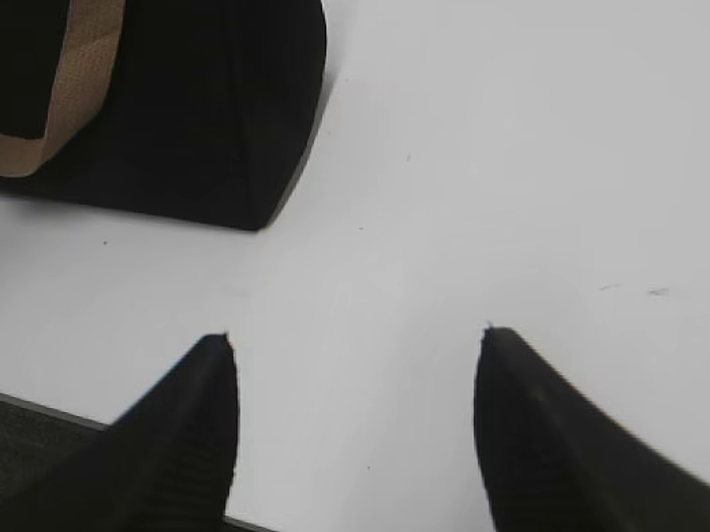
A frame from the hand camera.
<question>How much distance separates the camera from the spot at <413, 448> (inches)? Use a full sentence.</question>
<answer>In this image, the depth of the spot at <413, 448> is roughly 13.4 inches.</answer>
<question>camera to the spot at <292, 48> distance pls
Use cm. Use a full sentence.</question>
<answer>The spot at <292, 48> appears at a camera distance of 39.8 centimetres.</answer>
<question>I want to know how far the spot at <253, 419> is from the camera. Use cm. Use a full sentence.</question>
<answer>The distance from the camera to the spot at <253, 419> is 34.7 centimetres.</answer>
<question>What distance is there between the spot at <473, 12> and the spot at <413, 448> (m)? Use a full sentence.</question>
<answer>Between the spot at <473, 12> and the spot at <413, 448>, the distance is 0.363 metres.</answer>
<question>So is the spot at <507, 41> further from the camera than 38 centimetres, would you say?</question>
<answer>yes</answer>
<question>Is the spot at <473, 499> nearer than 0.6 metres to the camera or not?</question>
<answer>yes</answer>
